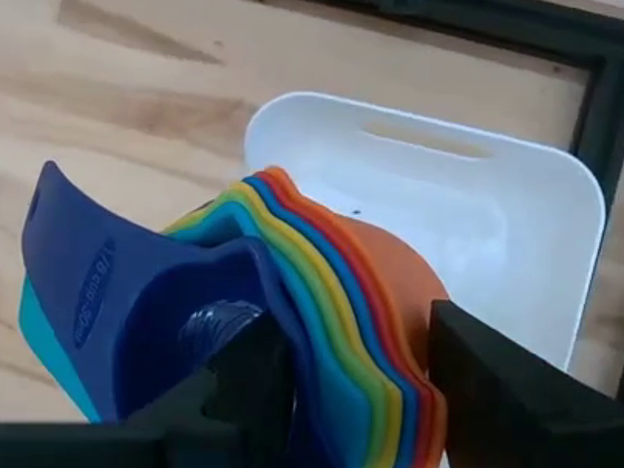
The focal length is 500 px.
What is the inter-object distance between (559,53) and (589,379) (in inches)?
6.48

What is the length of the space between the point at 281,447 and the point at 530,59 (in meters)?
0.25

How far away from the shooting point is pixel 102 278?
0.394 ft

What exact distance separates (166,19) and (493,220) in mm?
213

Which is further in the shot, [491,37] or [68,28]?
[68,28]

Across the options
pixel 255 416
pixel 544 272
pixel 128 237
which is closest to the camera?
pixel 255 416

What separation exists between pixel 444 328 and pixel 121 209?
0.23 m

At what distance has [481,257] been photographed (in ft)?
0.84

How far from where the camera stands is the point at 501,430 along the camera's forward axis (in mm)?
71

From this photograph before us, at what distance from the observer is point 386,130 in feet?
0.85

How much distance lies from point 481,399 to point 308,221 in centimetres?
4.6

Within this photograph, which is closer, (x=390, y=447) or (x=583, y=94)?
(x=390, y=447)

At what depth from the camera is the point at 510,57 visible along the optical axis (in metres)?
0.26

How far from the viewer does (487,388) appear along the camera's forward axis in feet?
0.24

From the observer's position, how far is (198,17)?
285 millimetres

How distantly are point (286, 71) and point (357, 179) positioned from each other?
73mm

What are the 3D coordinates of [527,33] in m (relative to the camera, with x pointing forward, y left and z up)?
(0.250, -0.107, 0.100)

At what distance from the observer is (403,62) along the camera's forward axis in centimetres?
26.9

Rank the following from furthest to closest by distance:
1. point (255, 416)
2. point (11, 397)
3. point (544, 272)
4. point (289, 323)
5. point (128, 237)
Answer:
point (11, 397) → point (544, 272) → point (128, 237) → point (289, 323) → point (255, 416)

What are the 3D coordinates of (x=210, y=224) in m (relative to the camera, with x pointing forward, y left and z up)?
(0.114, 0.023, 0.002)

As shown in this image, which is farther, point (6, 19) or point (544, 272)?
point (6, 19)

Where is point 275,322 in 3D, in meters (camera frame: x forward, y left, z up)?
(0.093, 0.007, -0.016)

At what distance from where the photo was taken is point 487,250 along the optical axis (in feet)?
0.84
